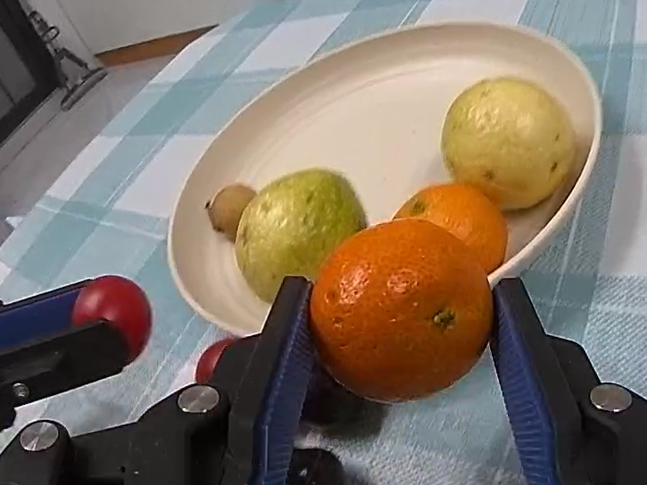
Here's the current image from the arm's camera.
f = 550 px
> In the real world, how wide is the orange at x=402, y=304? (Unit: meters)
0.038 meters
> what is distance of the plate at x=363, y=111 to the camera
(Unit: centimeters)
29.4 centimeters
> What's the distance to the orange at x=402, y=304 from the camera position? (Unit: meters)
0.103 meters
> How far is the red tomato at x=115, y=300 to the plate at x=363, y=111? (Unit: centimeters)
17.0 centimeters
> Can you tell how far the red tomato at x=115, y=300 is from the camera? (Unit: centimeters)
15.8 centimeters
